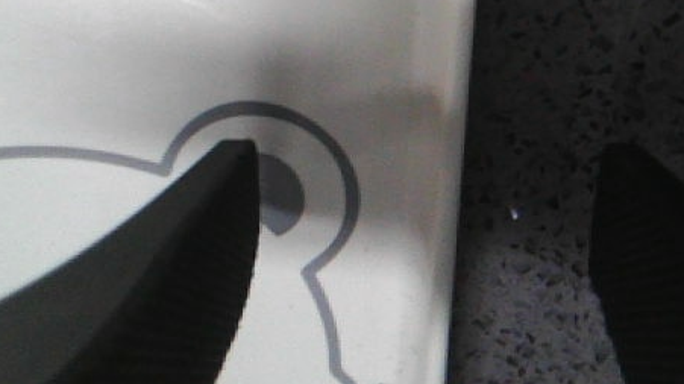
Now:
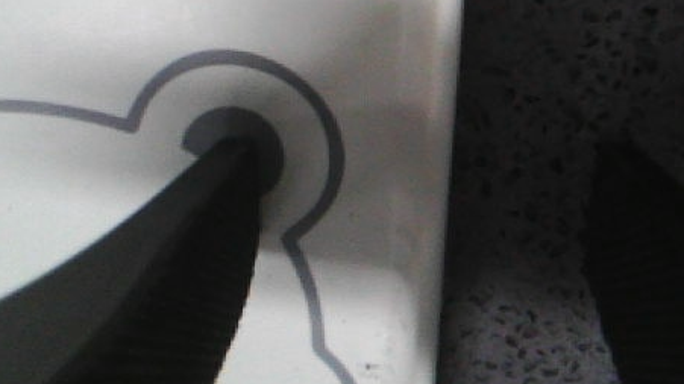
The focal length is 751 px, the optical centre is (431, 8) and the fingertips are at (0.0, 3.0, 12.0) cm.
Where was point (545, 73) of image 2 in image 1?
[542, 120]
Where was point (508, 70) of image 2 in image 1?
[509, 117]
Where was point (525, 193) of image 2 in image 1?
[525, 228]
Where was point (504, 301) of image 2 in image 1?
[505, 324]
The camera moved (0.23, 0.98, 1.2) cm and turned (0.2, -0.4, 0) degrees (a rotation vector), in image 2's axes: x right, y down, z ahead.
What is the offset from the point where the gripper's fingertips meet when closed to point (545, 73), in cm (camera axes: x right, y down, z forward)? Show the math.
In image 1: (542, 120)
Lens distortion: small
With the camera's turn undone = (542, 120) rotated by (-0.2, 0.4, 0) degrees = (547, 123)
Shift in y = 123 − 73 = 50 px
Pixels from centre = 123 − 8 = 115 px
Depth = (focal length × move down − pixels from centre × move ahead) ÷ shift = (751 × 0.98 − 115 × 1.2) ÷ 50 = (735.98 − 138) ÷ 50 = 597.98 ÷ 50 = 12.0 cm
Right of the camera = (x − centre x) × depth ÷ focal length = (545 − 431) × 12.0 ÷ 751 = 1.8 cm
Down from the camera = (y − centre y) × depth ÷ focal length = (73 − 8) × 12.0 ÷ 751 = 1.0 cm
Offset = (right, down, depth) − fingertips = (1.8, 1.0, 12.0) − (0.0, 3.0, 12.0) = (1.8, -2.0, 0.0) cm
Would closing now pinch that exact spot? no
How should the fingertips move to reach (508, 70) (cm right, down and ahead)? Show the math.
In image 1: (509, 117)
Lens distortion: small
With the camera's turn undone = (509, 117) rotated by (-0.2, 0.4, 0) degrees = (514, 120)
Shift in y = 120 − 70 = 50 px
Pixels from centre = 120 − 8 = 112 px
Depth = (focal length × move down − pixels from centre × move ahead) ÷ shift = (751 × 0.98 − 112 × 1.2) ÷ 50 = (735.98 − 134.4) ÷ 50 = 601.58 ÷ 50 = 12.0 cm
Right of the camera = (x − centre x) × depth ÷ focal length = (508 − 431) × 12.0 ÷ 751 = 1.2 cm
Down from the camera = (y − centre y) × depth ÷ focal length = (70 − 8) × 12.0 ÷ 751 = 1.0 cm
Offset = (right, down, depth) − fingertips = (1.2, 1.0, 12.0) − (0.0, 3.0, 12.0) = (1.2, -2.0, 0.0) cm
Would closing now pinch that exact spot? no
